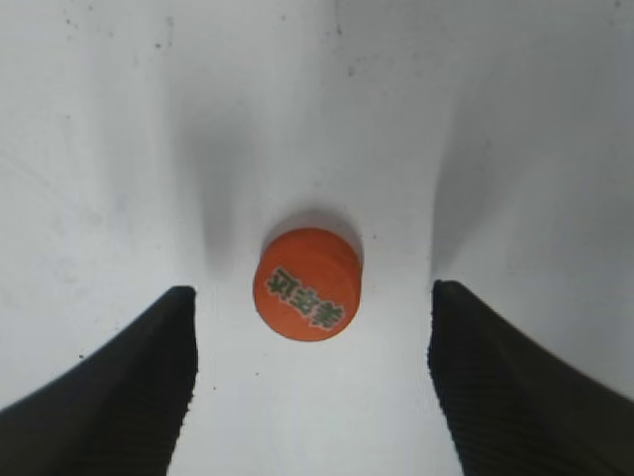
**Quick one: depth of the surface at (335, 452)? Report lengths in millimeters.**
160 millimeters

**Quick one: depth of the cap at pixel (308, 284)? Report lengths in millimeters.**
124 millimeters

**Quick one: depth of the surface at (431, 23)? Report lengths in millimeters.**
108 millimeters

